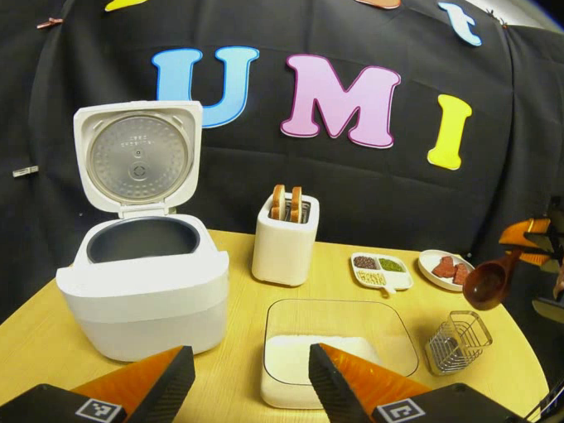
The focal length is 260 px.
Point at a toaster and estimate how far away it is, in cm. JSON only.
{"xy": [286, 241], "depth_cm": 50.5}
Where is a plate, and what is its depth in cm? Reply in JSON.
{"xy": [429, 261], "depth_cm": 64.5}
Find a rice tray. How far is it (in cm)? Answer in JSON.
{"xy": [293, 367], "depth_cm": 32.8}
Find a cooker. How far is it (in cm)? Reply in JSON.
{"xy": [143, 290], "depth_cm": 26.4}
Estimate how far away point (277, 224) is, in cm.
50.0
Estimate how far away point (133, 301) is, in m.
0.264
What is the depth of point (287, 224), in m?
0.499
